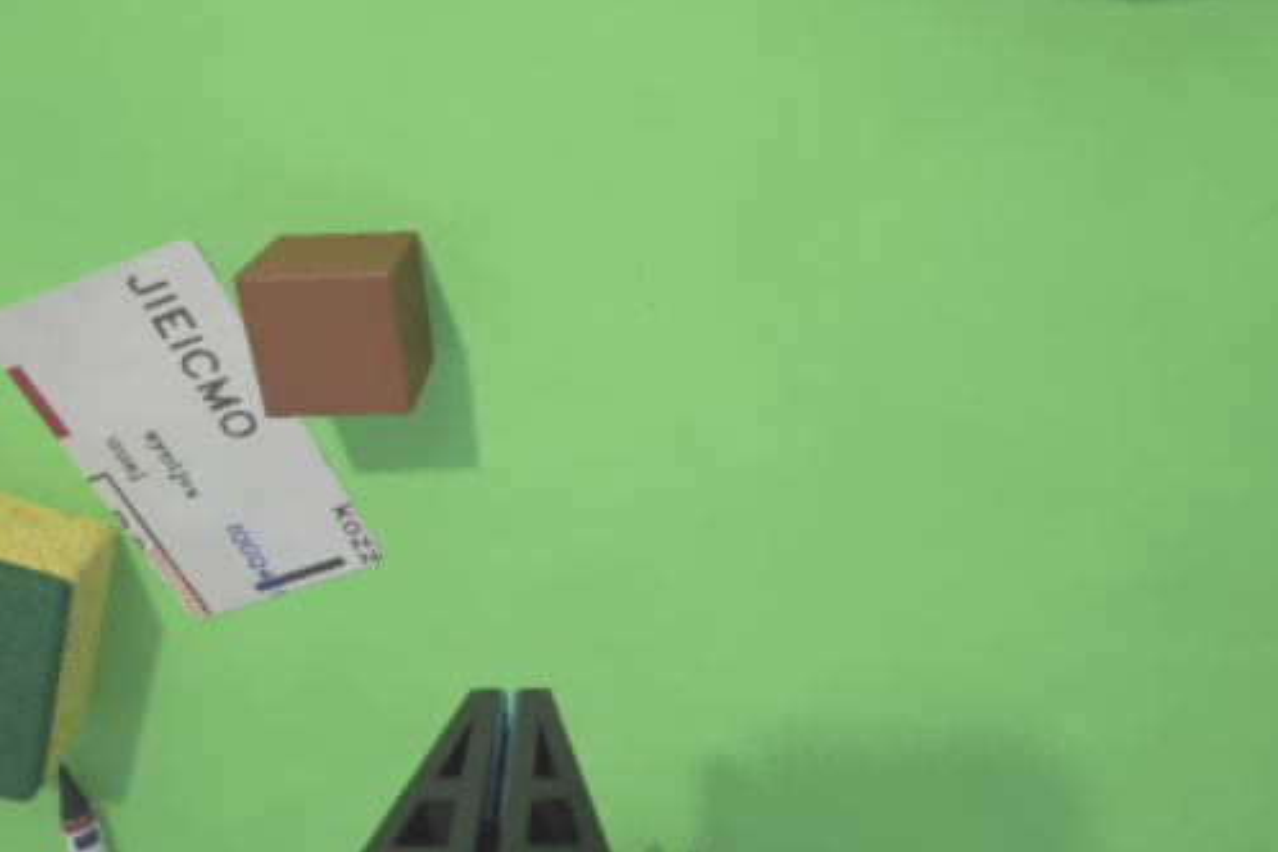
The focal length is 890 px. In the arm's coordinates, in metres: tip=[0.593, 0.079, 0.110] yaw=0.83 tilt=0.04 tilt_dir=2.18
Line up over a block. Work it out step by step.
Block: at (337, 324)
Spot straight below the gripper: (553, 358)
Offset right in the picture ≈ -0.037 m
Offset up in the picture ≈ 0.019 m
Picture right, in the arm's axes = (cos(yaw), sin(yaw)) = (cos(0.83), sin(0.83)) = (0.675, 0.738)
Picture up, in the arm's axes = (-sin(yaw), cos(yaw)) = (-0.738, 0.675)
Move = offset right × picture right + offset up × picture up = -0.037 × (0.675, 0.738) + 0.019 × (-0.738, 0.675) = (-0.039, -0.014) m
Goal = tip + move = (0.593, 0.079) + (-0.039, -0.014) = (0.554, 0.065) m
Length of the move = √((-0.039)² + (-0.014)²) = 0.041 m
Lined up already (within 0.02 m)? 0.041 ≥ 0.02, so no
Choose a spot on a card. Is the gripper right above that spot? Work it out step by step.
Card: at (180, 429)
Spot straight below the gripper: (553, 358)
Offset right in the picture ≈ -0.084 m
Offset up in the picture ≈ -0.016 m
Picture right, in the arm's axes = (cos(yaw), sin(yaw)) = (cos(0.83), sin(0.83)) = (0.675, 0.738)
Picture up, in the arm's axes = (-sin(yaw), cos(yaw)) = (-0.738, 0.675)
Move = offset right × picture right + offset up × picture up = -0.084 × (0.675, 0.738) + (-0.016) × (-0.738, 0.675) = (-0.045, -0.073) m
Goal = tip + move = (0.593, 0.079) + (-0.045, -0.073) = (0.548, 0.006) m
Length of the move = √((-0.045)² + (-0.073)²) = 0.086 m
Lined up (within 0.02 m)? 0.086 ≥ 0.02, so no
